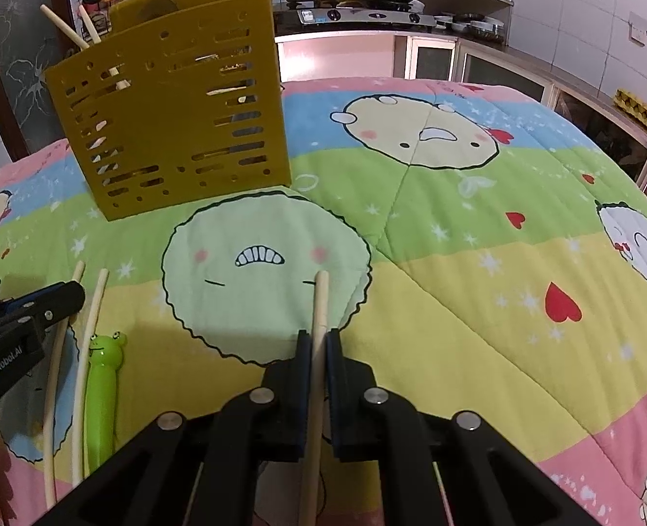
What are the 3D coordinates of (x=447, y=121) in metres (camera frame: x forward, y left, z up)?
(0.252, -0.121, 0.137)

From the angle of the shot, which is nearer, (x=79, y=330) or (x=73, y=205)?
(x=79, y=330)

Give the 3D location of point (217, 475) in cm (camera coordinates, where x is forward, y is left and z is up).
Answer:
(4.6, 2.1, -4.2)

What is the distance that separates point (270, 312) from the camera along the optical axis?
136 mm

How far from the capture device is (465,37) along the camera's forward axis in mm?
1063

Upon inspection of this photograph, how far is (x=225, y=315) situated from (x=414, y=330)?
8.7cm

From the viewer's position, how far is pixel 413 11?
1082 millimetres

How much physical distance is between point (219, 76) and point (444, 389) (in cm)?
19.4

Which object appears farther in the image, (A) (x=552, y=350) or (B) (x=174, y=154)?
(B) (x=174, y=154)

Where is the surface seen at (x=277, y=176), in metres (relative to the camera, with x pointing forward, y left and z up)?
(0.198, 0.031, 0.059)

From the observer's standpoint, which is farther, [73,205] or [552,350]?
[73,205]

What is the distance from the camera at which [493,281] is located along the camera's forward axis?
138 mm

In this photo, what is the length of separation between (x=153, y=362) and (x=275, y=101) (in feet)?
0.52

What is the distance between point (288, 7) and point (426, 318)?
1.37m

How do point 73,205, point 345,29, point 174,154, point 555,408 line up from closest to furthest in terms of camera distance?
point 555,408 < point 174,154 < point 73,205 < point 345,29

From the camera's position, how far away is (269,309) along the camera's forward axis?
0.14 metres

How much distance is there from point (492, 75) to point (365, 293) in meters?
1.45

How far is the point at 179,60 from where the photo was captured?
12.6cm

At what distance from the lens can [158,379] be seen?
0.11m

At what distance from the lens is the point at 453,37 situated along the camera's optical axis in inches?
41.08

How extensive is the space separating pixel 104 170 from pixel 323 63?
1114 mm

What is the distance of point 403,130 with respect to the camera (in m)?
0.24

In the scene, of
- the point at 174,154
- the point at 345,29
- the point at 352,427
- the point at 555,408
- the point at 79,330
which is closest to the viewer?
the point at 352,427
